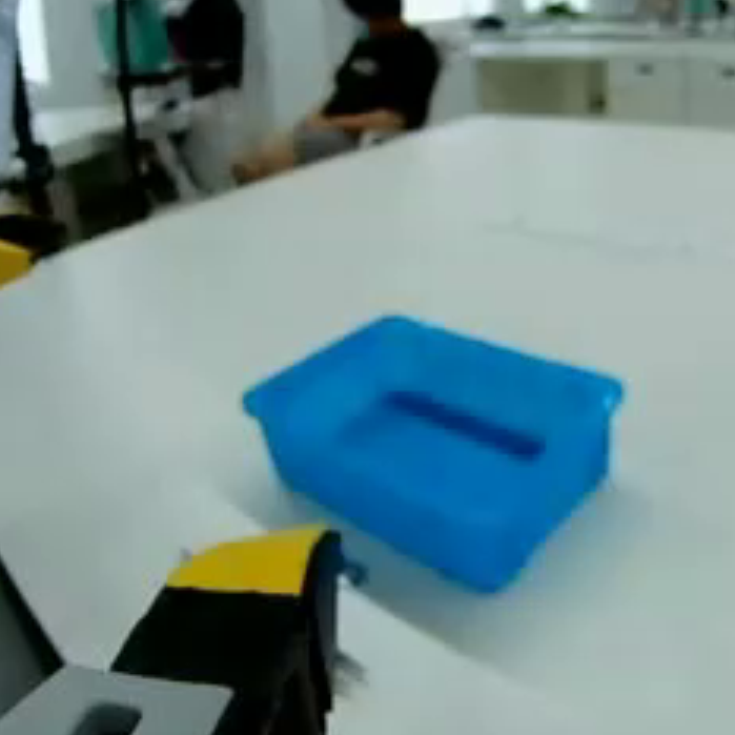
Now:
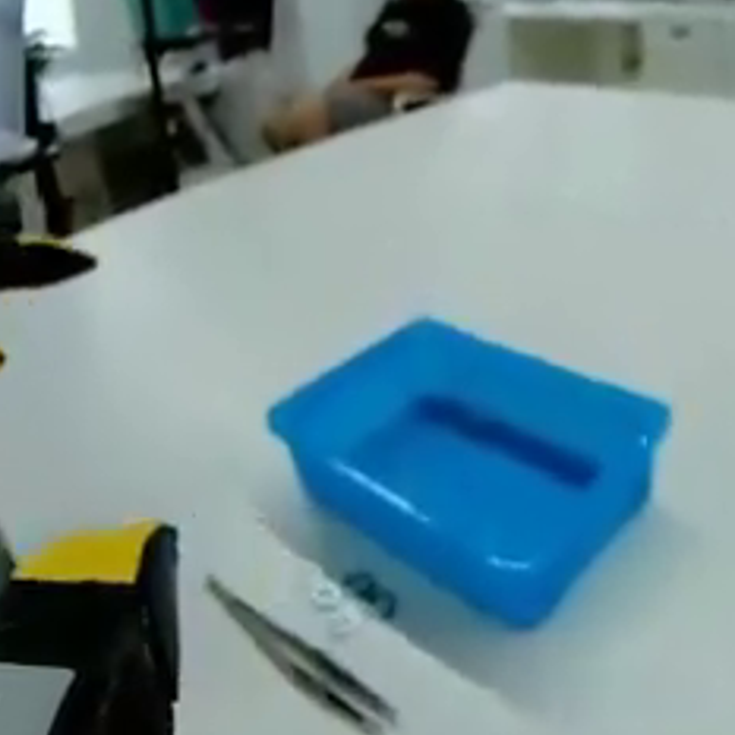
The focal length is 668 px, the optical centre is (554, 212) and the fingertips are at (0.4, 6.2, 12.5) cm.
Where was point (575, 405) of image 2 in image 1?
[534, 388]
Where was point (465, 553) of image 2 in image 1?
[430, 525]
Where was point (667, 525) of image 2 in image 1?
[626, 497]
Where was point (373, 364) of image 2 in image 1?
[345, 357]
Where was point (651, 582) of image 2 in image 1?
[612, 548]
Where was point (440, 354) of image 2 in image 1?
[408, 349]
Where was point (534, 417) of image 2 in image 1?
[497, 405]
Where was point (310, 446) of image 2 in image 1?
[283, 429]
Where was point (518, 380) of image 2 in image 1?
[482, 369]
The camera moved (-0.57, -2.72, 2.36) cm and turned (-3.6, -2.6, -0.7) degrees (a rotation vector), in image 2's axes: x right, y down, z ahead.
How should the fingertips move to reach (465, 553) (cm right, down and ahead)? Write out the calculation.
In image 1: (430, 525)
Lens distortion: too large to triangulate
Depth ≈ 23.5 cm
Right of the camera ≈ -3.5 cm
Down from the camera ≈ 13.3 cm
From the fingertips = (right, down, depth) - fingertips = (-3.5, 13.3, 23.5) - (0.4, 6.2, 12.5) = (-3.9, 7.1, 11.0) cm
If I closed now, would that point be between the fingertips? no
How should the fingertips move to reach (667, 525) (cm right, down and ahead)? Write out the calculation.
In image 1: (626, 497)
Lens distortion: too large to triangulate
Depth ≈ 29.9 cm
Right of the camera ≈ 5.5 cm
Down from the camera ≈ 15.3 cm
From the fingertips = (right, down, depth) - fingertips = (5.5, 15.3, 29.9) - (0.4, 6.2, 12.5) = (5.1, 9.1, 17.4) cm
If I closed now, would that point be between the fingertips? no
